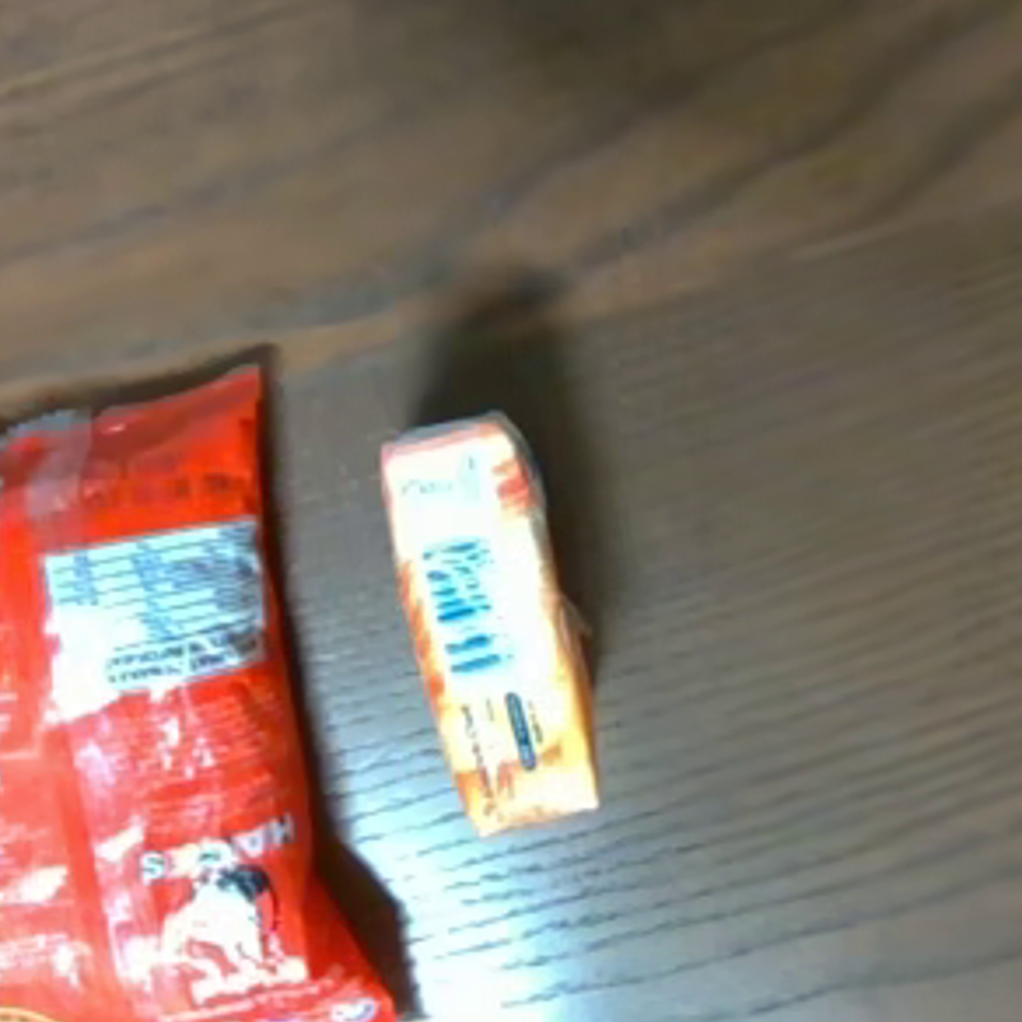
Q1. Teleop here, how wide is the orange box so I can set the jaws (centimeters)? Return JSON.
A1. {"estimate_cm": 2.9}

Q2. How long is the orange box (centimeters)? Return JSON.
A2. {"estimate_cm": 7.6}

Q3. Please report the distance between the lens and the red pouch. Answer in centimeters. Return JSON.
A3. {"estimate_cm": 23.3}

